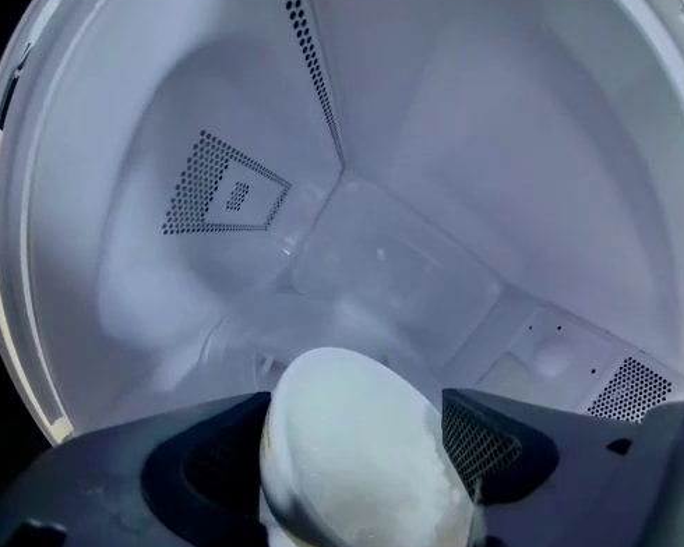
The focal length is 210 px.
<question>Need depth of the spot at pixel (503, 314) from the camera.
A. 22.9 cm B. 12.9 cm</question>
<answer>A</answer>
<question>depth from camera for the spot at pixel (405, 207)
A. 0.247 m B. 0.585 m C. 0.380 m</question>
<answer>A</answer>
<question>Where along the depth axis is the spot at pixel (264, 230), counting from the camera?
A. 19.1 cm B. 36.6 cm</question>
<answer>A</answer>
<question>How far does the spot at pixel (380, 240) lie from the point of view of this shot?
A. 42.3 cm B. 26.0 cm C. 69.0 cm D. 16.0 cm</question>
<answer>B</answer>
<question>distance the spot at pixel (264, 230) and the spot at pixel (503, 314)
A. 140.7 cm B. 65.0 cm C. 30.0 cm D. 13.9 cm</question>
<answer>C</answer>
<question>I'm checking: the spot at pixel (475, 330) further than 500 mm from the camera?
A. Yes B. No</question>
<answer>B</answer>
